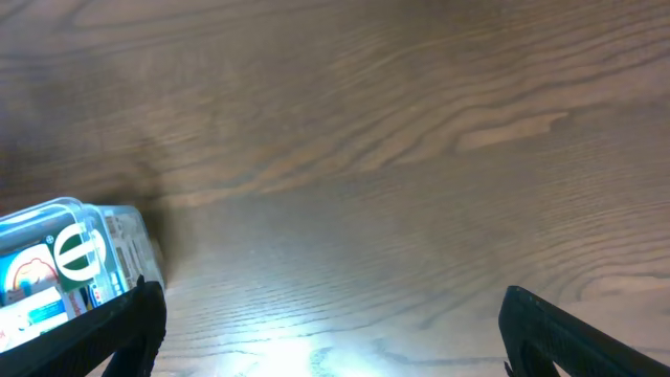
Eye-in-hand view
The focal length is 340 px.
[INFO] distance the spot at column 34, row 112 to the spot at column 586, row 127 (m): 0.628
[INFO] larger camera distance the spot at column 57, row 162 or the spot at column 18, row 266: spot at column 57, row 162
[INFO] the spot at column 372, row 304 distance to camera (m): 0.367
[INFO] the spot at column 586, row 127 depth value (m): 0.350
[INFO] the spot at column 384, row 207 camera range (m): 0.367
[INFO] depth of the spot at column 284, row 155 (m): 0.378
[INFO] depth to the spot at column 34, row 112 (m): 0.406
